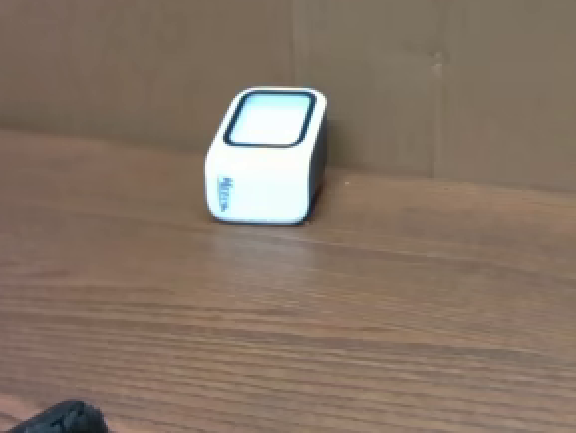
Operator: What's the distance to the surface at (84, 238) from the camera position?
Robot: around 23.0 inches
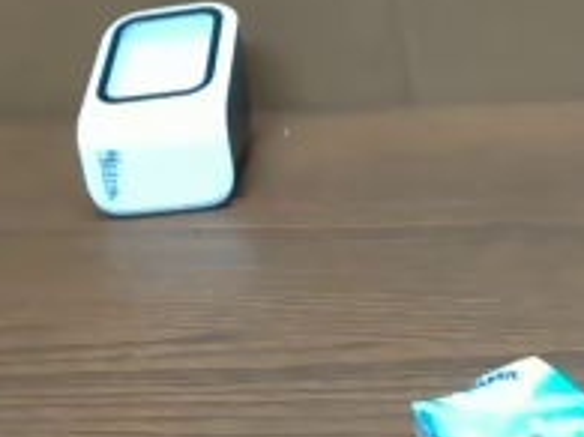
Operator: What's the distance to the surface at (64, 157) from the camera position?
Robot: around 26.4 inches
